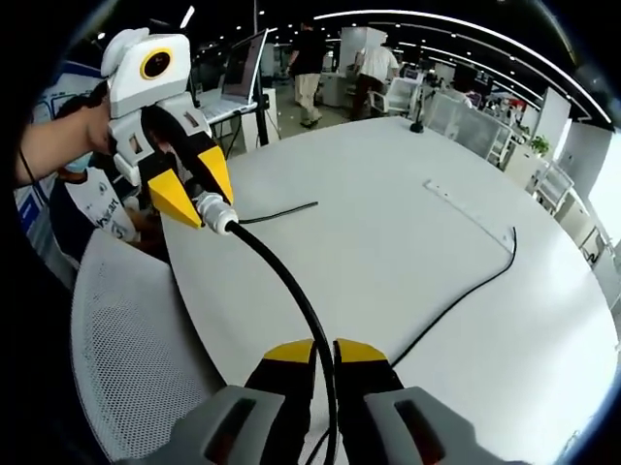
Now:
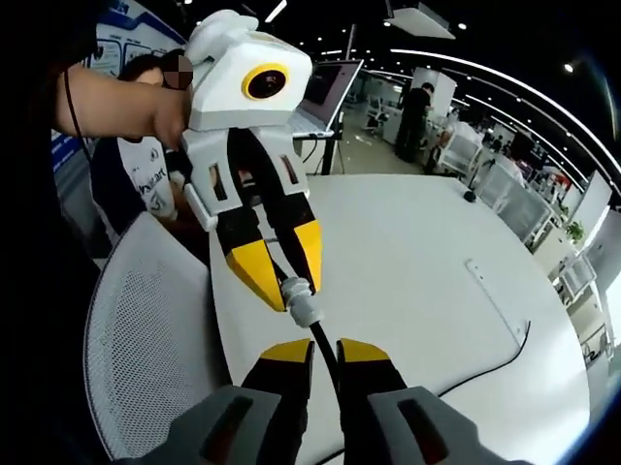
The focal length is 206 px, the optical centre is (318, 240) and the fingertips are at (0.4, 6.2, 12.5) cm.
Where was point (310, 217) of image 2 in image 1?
[211, 145]
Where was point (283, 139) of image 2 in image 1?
[184, 102]
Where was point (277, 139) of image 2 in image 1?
[179, 104]
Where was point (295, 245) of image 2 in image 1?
[201, 168]
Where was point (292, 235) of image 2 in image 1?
[197, 161]
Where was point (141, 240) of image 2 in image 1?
[99, 255]
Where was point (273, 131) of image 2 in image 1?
[175, 99]
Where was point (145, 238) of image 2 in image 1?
[103, 252]
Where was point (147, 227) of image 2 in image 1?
[103, 242]
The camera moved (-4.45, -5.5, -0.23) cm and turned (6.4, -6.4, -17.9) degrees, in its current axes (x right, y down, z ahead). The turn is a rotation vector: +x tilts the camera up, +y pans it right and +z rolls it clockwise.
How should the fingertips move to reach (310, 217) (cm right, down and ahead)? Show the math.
Match in image 1: (211, 145)
Lens distortion: too large to triangulate
Estimated depth: about 14.0 cm
Right of the camera = (x - centre x) * depth / focal length = (310 - 318) * 14.0 / 206 = -0.5 cm
Down from the camera = (y - centre y) * depth / focal length = (217 - 240) * 14.0 / 206 = -1.6 cm
Offset = (right, down, depth) - fingertips = (-0.5, -1.6, 14.0) - (0.4, 6.2, 12.5) = (-0.9, -7.8, 1.5) cm
Would the fingertips close on that exact spot? no
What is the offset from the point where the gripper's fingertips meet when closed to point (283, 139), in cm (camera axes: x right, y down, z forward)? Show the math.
Match in image 1: (184, 102)
Lens distortion: too large to triangulate
Estimated depth: about 14.5 cm
Right of the camera: about -2.7 cm
Down from the camera: about -7.9 cm
Offset = (right, down, depth) - fingertips = (-2.7, -7.9, 14.5) - (0.4, 6.2, 12.5) = (-3.1, -14.1, 2.0) cm
Would the fingertips close on that exact spot? no
